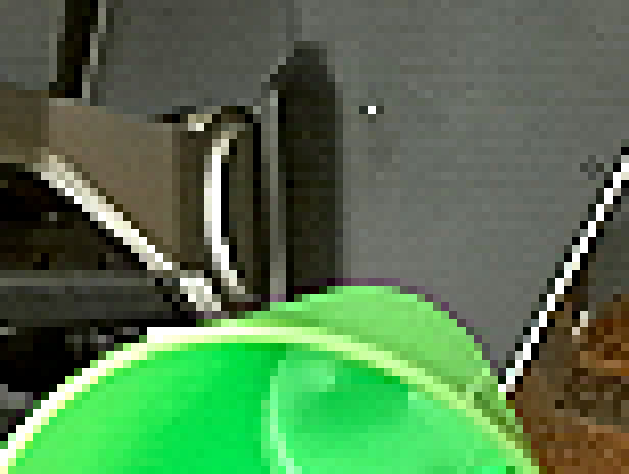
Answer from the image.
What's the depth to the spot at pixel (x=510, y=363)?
Around 388 mm
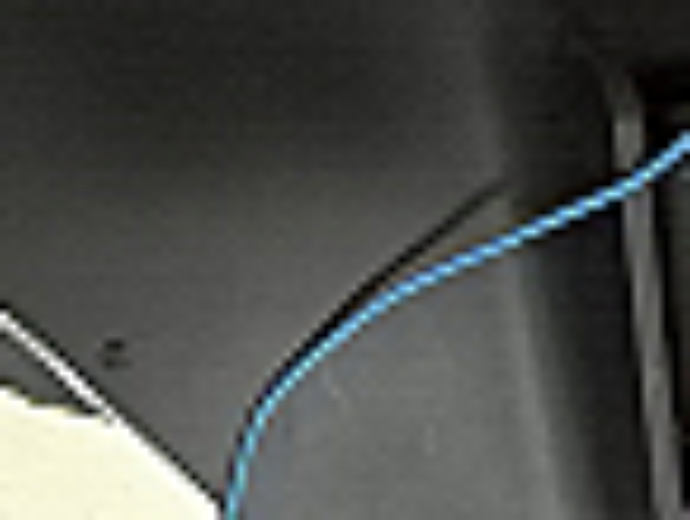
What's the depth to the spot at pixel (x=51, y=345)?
Around 303 mm
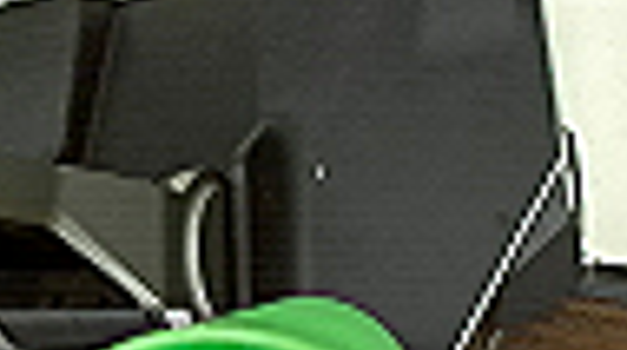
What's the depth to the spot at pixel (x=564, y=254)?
Around 403 mm
